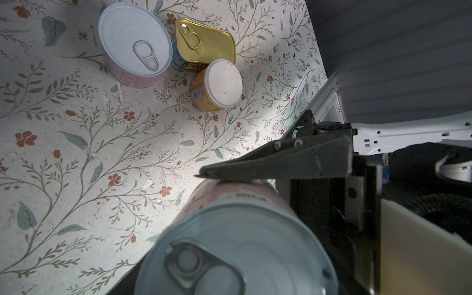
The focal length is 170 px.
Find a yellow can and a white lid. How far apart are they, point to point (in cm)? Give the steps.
Yellow can: at (202, 44), depth ≈ 25.3 cm
White lid: at (128, 23), depth ≈ 18.8 cm
Offset across the image ≈ 7.2 cm
Depth offset = 25.3 - 18.8 = 6.5 cm
Total distance = √(offset across the image² + depth offset²) = √(7.2² + 6.5²) = 9.7 cm
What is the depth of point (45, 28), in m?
0.191
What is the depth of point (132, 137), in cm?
24.7
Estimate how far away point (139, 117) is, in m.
0.251
